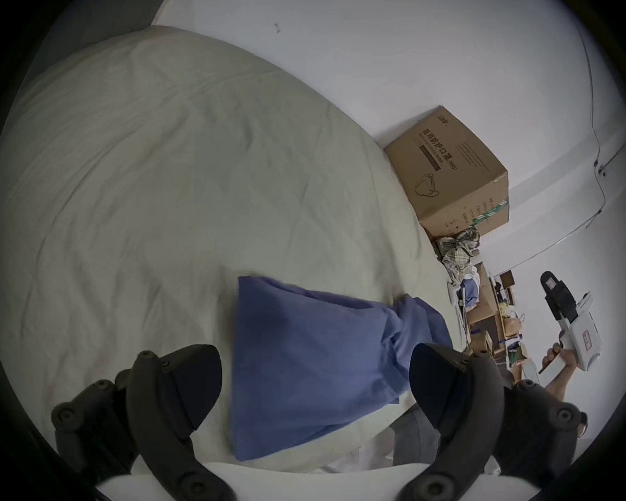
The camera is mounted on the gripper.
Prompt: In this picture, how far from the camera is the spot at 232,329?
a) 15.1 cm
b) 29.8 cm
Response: a

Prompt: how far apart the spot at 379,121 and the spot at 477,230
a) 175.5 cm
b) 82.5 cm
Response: b

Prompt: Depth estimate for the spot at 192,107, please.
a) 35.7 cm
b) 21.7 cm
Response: b

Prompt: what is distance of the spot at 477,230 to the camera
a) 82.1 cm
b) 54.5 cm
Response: a

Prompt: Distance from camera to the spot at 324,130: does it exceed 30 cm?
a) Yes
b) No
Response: a

